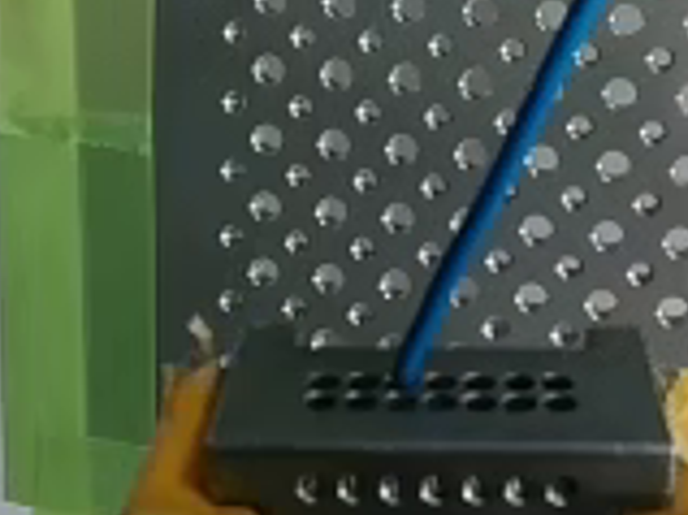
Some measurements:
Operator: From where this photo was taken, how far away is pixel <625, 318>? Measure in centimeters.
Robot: 36.6 centimeters
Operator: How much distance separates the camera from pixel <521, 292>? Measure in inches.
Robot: 14.6 inches
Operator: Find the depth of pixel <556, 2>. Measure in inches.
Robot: 13.8 inches
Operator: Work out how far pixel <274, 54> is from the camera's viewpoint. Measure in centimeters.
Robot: 37.1 centimeters
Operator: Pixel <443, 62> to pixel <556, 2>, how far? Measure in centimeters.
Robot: 3.5 centimeters
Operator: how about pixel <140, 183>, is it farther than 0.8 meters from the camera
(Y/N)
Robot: N
